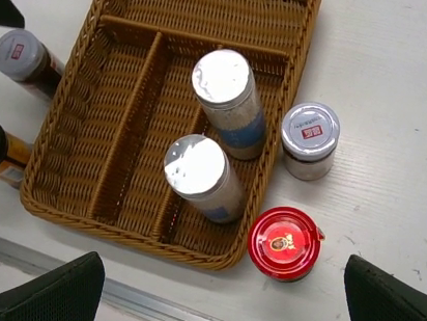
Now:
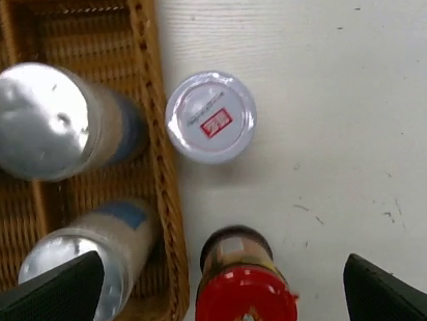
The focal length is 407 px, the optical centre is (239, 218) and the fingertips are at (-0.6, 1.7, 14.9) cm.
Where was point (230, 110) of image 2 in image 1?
[323, 128]
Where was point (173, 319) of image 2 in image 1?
[227, 261]
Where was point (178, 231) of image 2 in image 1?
[258, 205]
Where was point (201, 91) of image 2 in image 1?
[309, 112]
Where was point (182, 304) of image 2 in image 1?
[239, 253]
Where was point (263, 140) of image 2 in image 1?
[338, 182]
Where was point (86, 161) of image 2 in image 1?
[228, 109]
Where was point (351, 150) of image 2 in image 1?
[401, 211]
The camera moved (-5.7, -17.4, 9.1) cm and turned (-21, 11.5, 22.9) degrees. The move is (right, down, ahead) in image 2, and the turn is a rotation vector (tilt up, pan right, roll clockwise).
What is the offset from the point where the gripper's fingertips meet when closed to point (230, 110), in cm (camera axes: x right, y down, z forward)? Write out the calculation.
In image 1: (323, 128)
Lens distortion: small
Without the rotation = (323, 128) rotated by (21, -11.5, -22.9) degrees = (167, -59)
Disparity in y = -59 - 110 = -169 px
Pixels from centre = -59 - 218 = -277 px
Depth = (focal length * move down - pixels from centre * move ahead) / disparity = (407 * (-17.4) - (-277) * 9.1) / (-169) = (-7081.8 - (-2520.7)) / (-169) = -4561.1 / (-169) = 27.0 cm
Right of the camera = (x - centre x) * depth / focal length = (230 - 239) * 27.0 / 407 = -0.6 cm
Down from the camera = (y - centre y) * depth / focal length = (110 - 218) * 27.0 / 407 = -7.2 cm
From the fingertips = (right, down, depth) - fingertips = (-0.6, -7.2, 27.0) - (-0.6, 1.7, 14.9) = (0.0, -8.9, 12.1) cm
Would the fingertips close on that exact spot? no
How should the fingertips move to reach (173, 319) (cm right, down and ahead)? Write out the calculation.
In image 1: (227, 261)
Lens distortion: small
Without the rotation = (227, 261) rotated by (21, -11.5, -22.9) degrees = (132, 131)
Disparity in y = 131 - 319 = -188 px
Pixels from centre = 131 - 218 = -87 px
Depth = (focal length * move down - pixels from centre * move ahead) / disparity = (407 * (-17.4) - (-87) * 9.1) / (-188) = (-7081.8 - (-791.7)) / (-188) = -6290.1 / (-188) = 33.5 cm
Right of the camera = (x - centre x) * depth / focal length = (173 - 239) * 33.5 / 407 = -5.4 cm
Down from the camera = (y - centre y) * depth / focal length = (319 - 218) * 33.5 / 407 = 8.3 cm
From the fingertips = (right, down, depth) - fingertips = (-5.4, 8.3, 33.5) - (-0.6, 1.7, 14.9) = (-4.8, 6.6, 18.6) cm
Would the fingertips close on that exact spot? no
